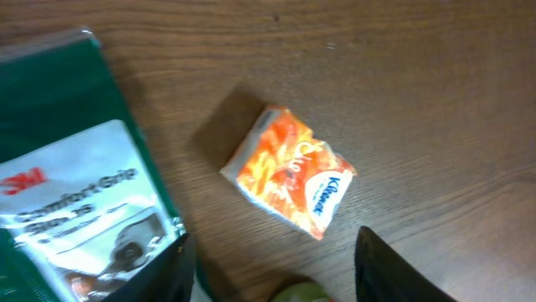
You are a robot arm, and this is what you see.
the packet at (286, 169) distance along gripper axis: 2.5 inches
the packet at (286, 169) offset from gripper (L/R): 0.4 inches right
